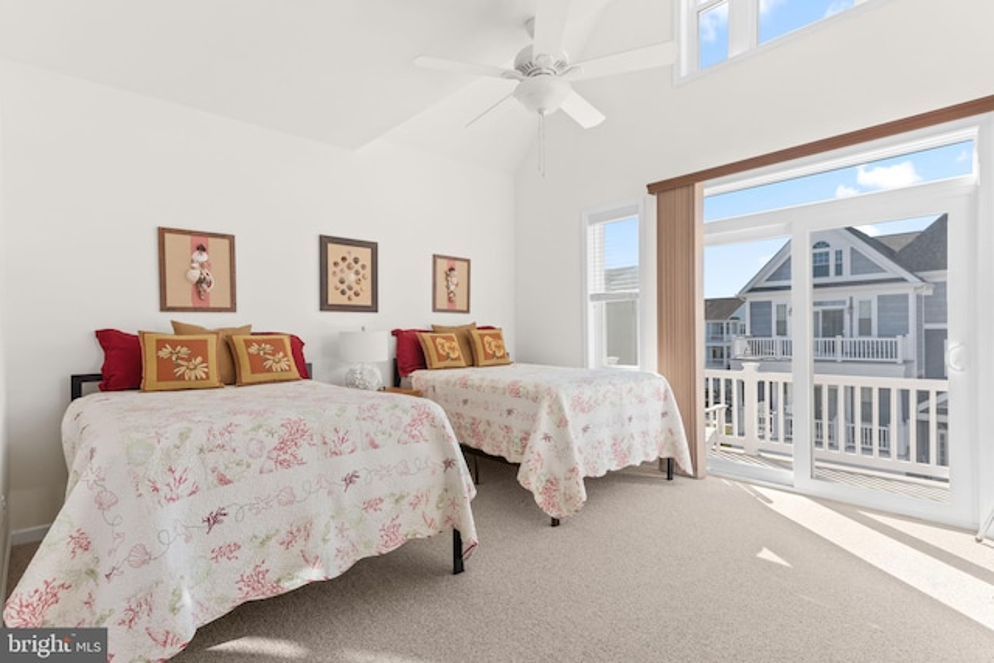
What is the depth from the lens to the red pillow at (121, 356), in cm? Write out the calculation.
Edges: (116, 329), (116, 391)
True span parallel to the image plane ≈ 35.5 cm
Span in pixels = 391 - 329 = 62 px
Focal length ≈ 490 px
Depth = focal length × true span / span in pixels = 490 × 35.5 / 62 = 280.6 cm
